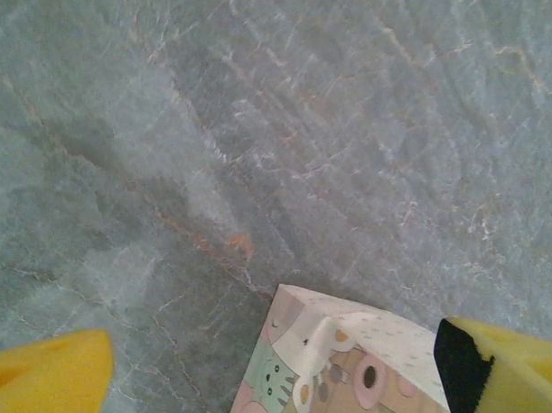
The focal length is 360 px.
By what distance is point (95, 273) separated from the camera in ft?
0.581

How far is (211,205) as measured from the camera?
7.90 inches

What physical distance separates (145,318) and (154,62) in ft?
0.444

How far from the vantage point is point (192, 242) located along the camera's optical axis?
199mm

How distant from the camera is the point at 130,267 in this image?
185 mm

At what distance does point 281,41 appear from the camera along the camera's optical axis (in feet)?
0.672

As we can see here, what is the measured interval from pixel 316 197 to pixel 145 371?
146mm

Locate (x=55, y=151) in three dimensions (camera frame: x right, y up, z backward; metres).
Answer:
(-0.102, 0.026, -0.160)

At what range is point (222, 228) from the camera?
0.206 m

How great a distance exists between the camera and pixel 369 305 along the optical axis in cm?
27.3

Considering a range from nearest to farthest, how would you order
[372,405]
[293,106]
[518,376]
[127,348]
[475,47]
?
[518,376]
[372,405]
[127,348]
[293,106]
[475,47]

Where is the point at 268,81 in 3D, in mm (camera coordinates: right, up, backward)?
(-4, 72, -205)

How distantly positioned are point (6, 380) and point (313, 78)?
7.98 inches

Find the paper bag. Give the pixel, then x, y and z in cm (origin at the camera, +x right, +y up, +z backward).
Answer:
(371, 350), at (4.2, -6.3, -15.5)

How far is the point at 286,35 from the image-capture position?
206 mm

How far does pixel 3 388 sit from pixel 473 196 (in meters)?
0.339

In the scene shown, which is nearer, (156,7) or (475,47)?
(156,7)

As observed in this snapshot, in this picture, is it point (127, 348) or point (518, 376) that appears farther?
point (127, 348)
